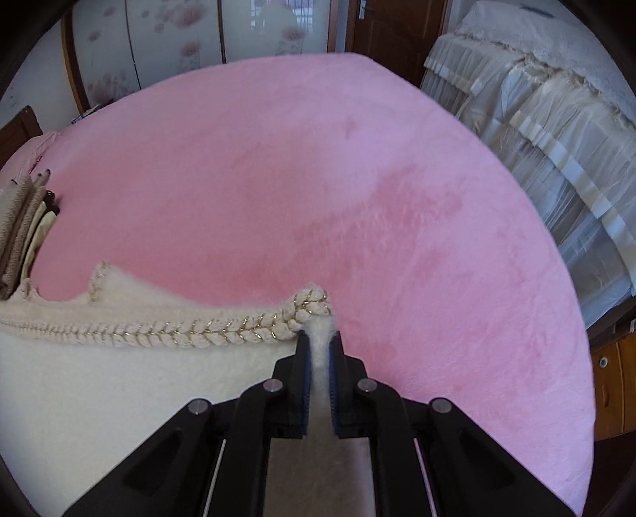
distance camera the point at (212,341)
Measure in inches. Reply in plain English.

That's 4.5 in.

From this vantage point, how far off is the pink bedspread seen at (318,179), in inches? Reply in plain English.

Estimated at 8.1 in.

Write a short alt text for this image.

A robotic gripper pinches a cream garment on a pink bed.

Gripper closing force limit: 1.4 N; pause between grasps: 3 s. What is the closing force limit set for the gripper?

1.4 N

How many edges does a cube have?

A cube has 12 edges.

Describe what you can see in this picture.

A black two-fingered gripper holds the braided edge of a cream knitted or fleecy garment over a bed with a plush pink cover, with folded clothes to the left and a piece of furniture draped in white ruffled fabric to the right.

